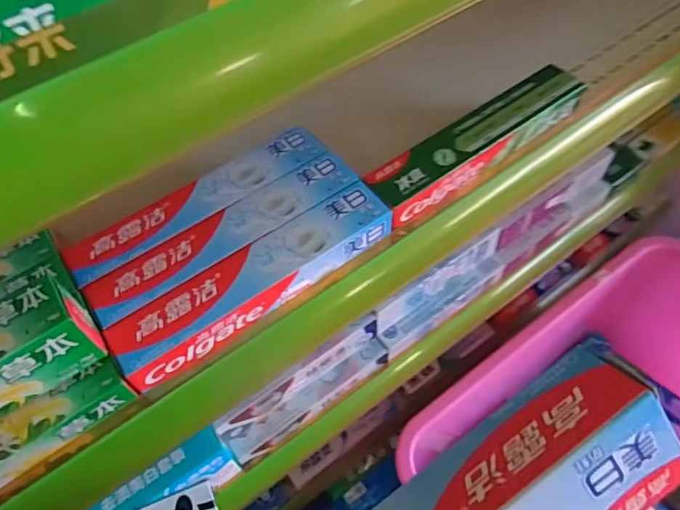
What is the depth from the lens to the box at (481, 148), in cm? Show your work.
Edge pixels: (383, 200), (579, 79)
Actual size parallel to the image plane ≈ 18.5 cm
Size in pixels = √((579 − 383)² + (200 − 79)²) = 230 px
Focal length ≈ 530 px
Depth = focal length × actual size ÷ size in pixels = 530 × 18.5 ÷ 230 = 42.6 cm
